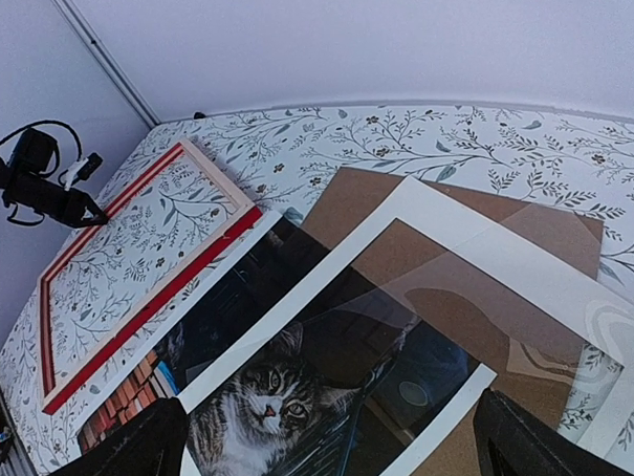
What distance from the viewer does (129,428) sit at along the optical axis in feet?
0.239

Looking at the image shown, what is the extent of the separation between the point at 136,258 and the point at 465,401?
0.479m

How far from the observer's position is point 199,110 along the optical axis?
0.738 meters

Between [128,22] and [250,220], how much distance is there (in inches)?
21.38

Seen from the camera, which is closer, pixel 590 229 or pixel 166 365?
pixel 590 229

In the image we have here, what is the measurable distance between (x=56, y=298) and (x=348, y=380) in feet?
1.915

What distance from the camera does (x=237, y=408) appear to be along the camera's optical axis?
11.49 inches

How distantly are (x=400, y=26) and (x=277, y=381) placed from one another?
0.434 meters

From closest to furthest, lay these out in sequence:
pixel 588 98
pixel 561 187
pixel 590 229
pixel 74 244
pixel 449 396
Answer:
pixel 449 396 → pixel 590 229 → pixel 561 187 → pixel 588 98 → pixel 74 244

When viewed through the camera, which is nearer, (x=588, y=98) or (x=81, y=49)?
(x=588, y=98)

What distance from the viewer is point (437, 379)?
0.247 meters

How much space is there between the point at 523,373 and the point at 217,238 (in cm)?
35.5

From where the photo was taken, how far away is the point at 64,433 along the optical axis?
34.9 cm

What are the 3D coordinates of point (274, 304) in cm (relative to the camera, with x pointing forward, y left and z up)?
(34.6, 4.2, -6.5)

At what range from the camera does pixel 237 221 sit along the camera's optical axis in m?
0.428

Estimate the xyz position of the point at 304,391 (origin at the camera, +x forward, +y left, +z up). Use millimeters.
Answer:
(281, 11, -129)

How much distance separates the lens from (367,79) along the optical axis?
1.616 feet

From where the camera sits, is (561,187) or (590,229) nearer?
(590,229)

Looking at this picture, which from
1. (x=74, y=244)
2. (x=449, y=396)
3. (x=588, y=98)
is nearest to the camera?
(x=449, y=396)

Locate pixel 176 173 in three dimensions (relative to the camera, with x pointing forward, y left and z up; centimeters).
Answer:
(60.3, 25.3, 11.6)

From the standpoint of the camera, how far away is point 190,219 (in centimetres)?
49.7

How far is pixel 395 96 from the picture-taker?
0.490m

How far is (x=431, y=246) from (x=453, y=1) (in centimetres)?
29.2
